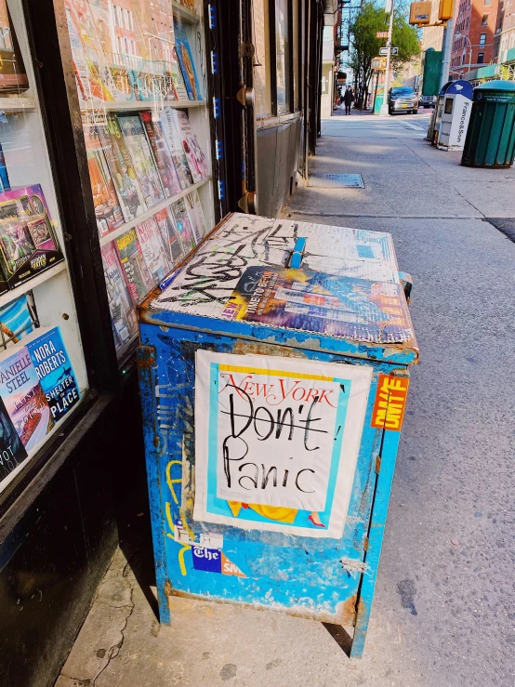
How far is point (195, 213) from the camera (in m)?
3.285
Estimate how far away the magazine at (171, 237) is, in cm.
283.8
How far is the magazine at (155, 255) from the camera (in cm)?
261.7
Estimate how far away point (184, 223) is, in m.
3.053
